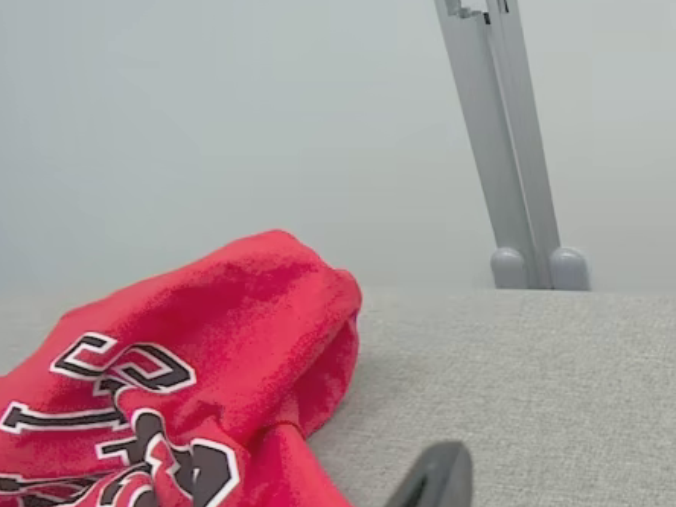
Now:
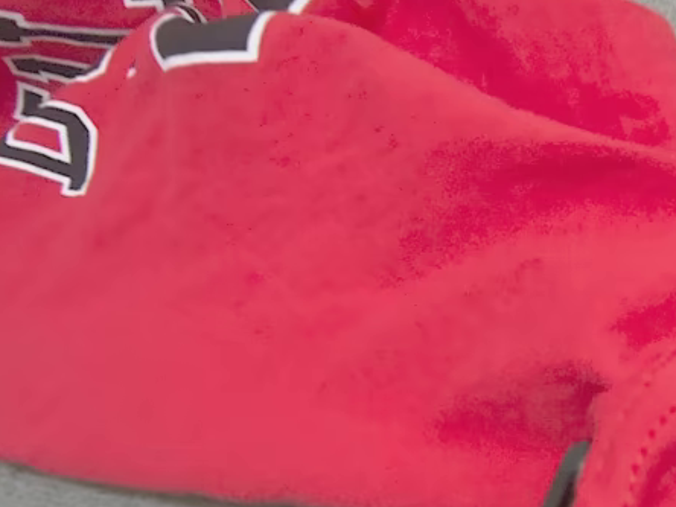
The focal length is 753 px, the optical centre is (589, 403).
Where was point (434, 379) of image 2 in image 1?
out of view
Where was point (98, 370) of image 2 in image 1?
out of view
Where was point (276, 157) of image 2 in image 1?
out of view
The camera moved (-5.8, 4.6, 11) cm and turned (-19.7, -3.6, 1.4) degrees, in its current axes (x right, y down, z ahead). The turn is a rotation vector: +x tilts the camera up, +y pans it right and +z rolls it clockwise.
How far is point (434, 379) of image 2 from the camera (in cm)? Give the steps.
In image 1: out of view, so can't triangulate
Estimated depth ≈ 14.9 cm
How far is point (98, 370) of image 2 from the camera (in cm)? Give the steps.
In image 1: out of view, so can't triangulate
Estimated depth ≈ 18.1 cm
